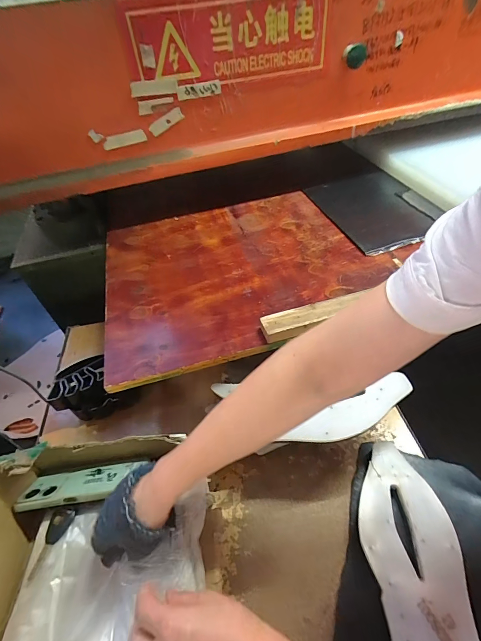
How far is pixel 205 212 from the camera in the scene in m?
0.706

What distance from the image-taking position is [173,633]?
262 millimetres

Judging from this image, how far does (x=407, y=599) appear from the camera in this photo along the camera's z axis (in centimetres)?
35.7

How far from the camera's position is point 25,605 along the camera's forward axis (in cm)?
37.1

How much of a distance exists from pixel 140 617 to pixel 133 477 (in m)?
0.117

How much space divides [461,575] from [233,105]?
0.780 meters

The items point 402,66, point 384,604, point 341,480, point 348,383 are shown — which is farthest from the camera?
point 402,66

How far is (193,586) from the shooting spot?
1.153ft

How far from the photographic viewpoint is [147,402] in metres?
0.597

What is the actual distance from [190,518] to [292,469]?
0.173 metres

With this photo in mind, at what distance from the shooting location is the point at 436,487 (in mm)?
444

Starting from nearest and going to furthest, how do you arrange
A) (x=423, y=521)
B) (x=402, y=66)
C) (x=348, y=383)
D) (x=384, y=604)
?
(x=348, y=383) → (x=384, y=604) → (x=423, y=521) → (x=402, y=66)

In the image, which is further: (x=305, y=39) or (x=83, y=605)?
(x=305, y=39)

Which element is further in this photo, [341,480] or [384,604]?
[341,480]

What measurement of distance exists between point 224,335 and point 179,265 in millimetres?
190

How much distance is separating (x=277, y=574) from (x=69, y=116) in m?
0.789

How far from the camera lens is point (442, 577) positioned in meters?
0.367

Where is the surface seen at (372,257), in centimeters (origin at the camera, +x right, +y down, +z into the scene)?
(23.0, -10.9, 56.5)

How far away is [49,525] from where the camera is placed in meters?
0.421

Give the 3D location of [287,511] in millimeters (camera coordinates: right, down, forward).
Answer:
(65, 266, 449)

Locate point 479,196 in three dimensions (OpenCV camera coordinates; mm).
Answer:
(160, -83, 216)

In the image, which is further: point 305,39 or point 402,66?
point 402,66

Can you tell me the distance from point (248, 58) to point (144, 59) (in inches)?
7.22
